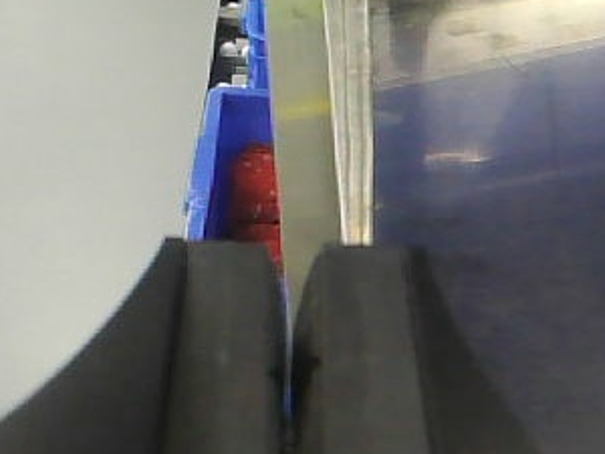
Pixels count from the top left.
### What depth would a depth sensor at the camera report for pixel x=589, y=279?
13.2 in.

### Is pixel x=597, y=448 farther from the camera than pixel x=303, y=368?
Yes.

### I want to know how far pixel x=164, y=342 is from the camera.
3.8 in.

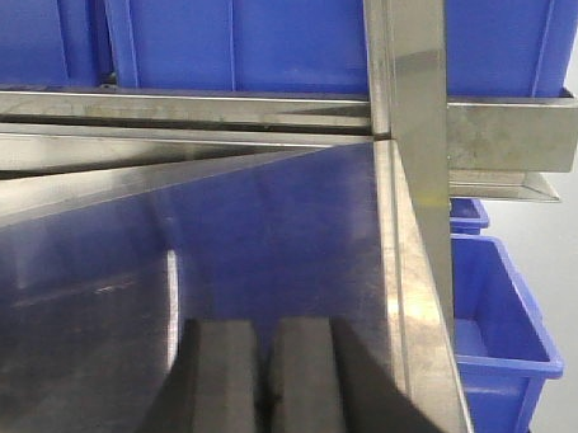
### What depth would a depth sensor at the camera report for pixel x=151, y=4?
22.5 in.

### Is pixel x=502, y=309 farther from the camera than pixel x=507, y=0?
Yes.

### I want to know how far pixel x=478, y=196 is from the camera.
25.4 in.

